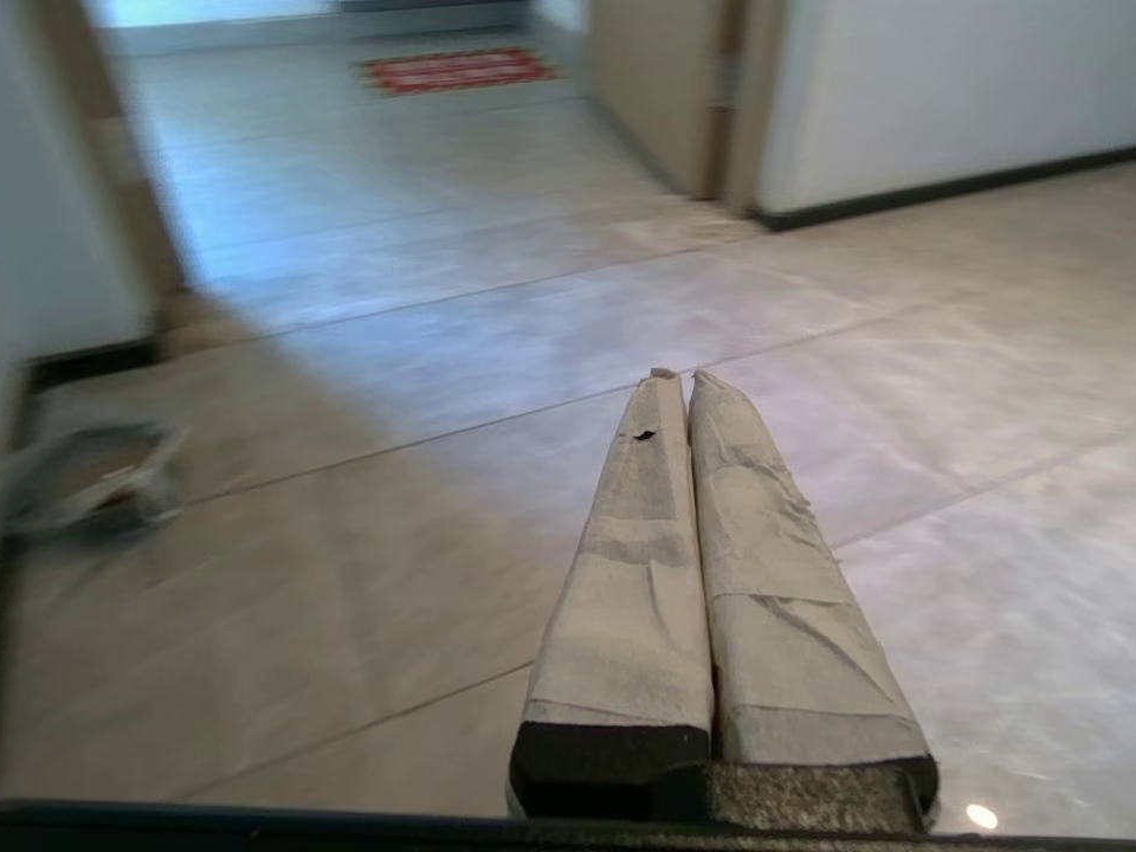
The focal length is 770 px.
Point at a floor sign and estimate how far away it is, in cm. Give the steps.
Pixel: (458, 68)
Edge pixels: (366, 79), (546, 62)
Apparent size = sqrt((546 - 366)^2 + (79 - 62)^2) = 181 px
Physical size: about 60.7 cm
Depth = focal length * physical size / apparent size = 770 * 60.7 / 181 = 258.2 cm
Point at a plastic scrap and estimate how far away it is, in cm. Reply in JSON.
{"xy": [89, 481], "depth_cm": 92.9}
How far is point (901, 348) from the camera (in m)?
1.350
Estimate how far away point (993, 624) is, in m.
0.914
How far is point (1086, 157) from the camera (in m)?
2.000
